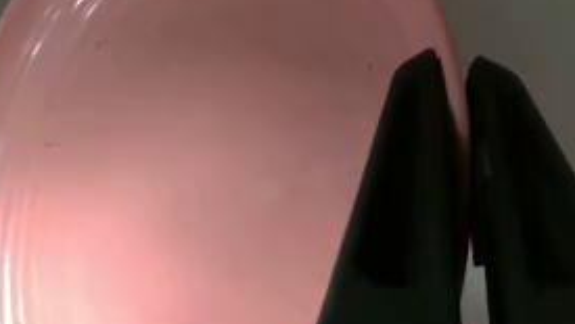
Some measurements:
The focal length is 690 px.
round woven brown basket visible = No
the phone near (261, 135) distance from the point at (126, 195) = Phone not found
